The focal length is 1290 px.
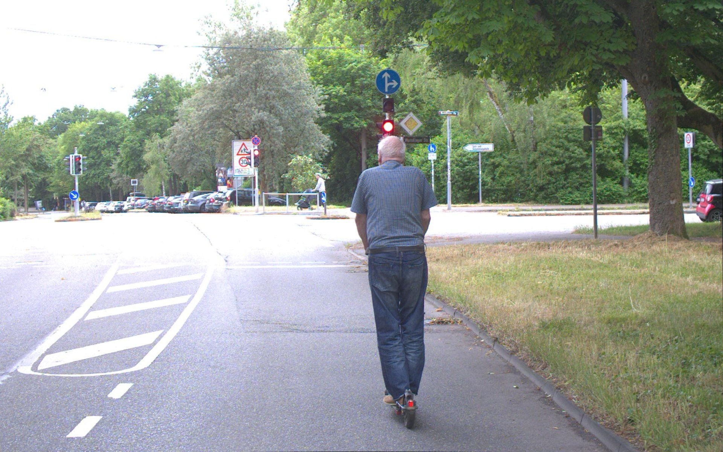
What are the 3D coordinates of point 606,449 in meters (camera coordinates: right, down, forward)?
(1.51, 1.38, 7.86)

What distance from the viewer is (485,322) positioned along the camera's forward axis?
1423cm

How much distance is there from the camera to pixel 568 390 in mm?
9506

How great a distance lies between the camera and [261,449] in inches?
305

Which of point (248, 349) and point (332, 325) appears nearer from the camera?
point (248, 349)

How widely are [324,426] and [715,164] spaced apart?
56.5 m

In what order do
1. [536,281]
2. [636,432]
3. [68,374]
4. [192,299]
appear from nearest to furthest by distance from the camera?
[636,432]
[68,374]
[536,281]
[192,299]

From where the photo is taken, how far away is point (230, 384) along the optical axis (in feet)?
34.0

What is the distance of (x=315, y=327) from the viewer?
1459cm

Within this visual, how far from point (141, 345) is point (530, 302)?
4.39 metres

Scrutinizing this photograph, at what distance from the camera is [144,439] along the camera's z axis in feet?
26.4

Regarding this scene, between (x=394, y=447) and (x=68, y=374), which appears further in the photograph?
(x=68, y=374)

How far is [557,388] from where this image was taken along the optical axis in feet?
31.7

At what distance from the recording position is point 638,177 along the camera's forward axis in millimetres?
61586

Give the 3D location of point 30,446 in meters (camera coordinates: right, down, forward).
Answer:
(-2.01, 1.37, 7.89)

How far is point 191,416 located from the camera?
8.80 metres

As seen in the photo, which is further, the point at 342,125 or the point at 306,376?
the point at 342,125

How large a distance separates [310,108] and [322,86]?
1453mm

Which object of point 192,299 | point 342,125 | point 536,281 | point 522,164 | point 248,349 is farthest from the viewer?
point 342,125

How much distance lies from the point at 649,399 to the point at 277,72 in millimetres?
61399

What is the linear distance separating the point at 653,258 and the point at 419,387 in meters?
11.4

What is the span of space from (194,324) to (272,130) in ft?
181

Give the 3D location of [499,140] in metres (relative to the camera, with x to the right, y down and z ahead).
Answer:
(6.89, -3.96, 63.31)
